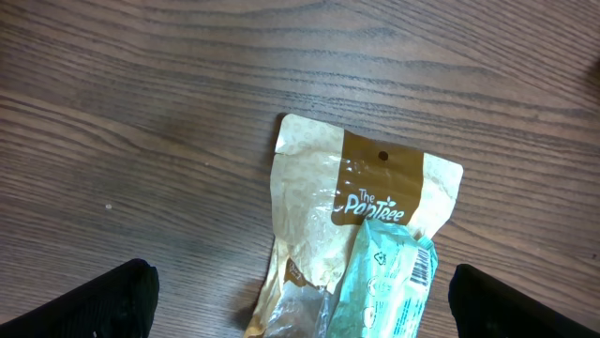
Input: With y measured downward from the top of the image, whose center has the higher y number, the tan pouch or the teal packet near (388, 277)?
Output: the teal packet
Input: Ranking the objects by how close they appear to the image's bottom edge, closest first, does the tan pouch rank above the teal packet near (388, 277)?
Output: no
